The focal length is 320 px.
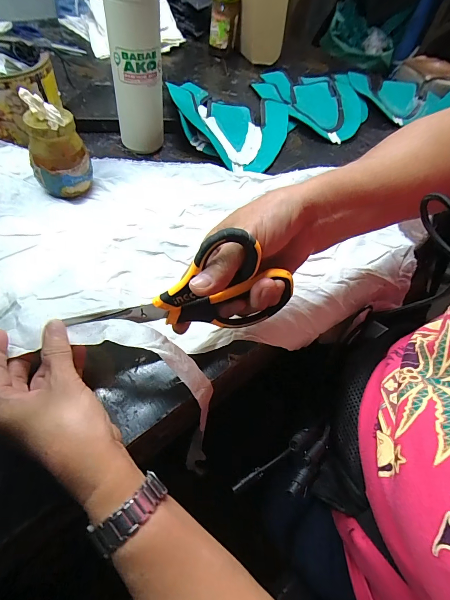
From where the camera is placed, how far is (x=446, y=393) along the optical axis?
224mm

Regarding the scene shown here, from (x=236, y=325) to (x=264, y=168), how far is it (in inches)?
13.85

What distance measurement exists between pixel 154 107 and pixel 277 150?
8.24 inches

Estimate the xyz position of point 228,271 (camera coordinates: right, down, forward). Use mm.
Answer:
(2, -19, 234)

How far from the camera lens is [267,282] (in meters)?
0.24

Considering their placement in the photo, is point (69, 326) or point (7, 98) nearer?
point (69, 326)

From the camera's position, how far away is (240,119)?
1.929 feet

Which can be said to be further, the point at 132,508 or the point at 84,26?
the point at 84,26

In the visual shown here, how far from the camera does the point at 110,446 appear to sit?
19.5 cm

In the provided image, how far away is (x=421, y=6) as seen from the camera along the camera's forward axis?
1.54m

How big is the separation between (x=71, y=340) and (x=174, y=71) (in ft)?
2.39

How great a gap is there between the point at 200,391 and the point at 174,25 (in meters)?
0.92

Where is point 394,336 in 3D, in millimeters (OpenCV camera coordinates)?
(204, 46, 397)

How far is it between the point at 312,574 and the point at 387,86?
35.09 inches

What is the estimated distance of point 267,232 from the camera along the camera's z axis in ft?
0.79

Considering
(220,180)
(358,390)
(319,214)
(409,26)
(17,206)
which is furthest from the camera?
(409,26)

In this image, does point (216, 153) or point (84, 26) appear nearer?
point (216, 153)

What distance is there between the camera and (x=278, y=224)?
240 mm

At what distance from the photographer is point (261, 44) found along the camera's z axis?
0.84m

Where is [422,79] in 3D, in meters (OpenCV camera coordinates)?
(0.764, -0.850, 1.358)

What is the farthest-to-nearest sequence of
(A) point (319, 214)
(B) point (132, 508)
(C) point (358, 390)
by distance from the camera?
1. (C) point (358, 390)
2. (A) point (319, 214)
3. (B) point (132, 508)

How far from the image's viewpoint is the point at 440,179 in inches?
11.38

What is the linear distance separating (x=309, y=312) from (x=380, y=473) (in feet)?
0.51
